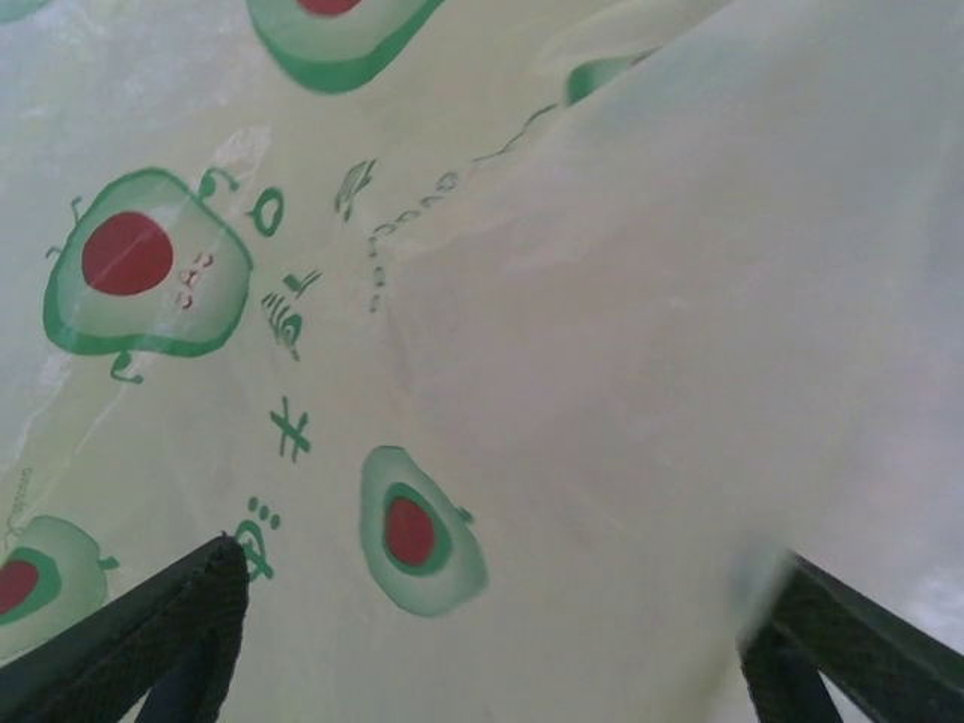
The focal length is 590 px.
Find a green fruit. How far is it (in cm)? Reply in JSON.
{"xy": [424, 553], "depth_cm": 18.4}
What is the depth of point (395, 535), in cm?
18.8
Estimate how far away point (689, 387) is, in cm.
16.9
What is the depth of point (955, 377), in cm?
14.8
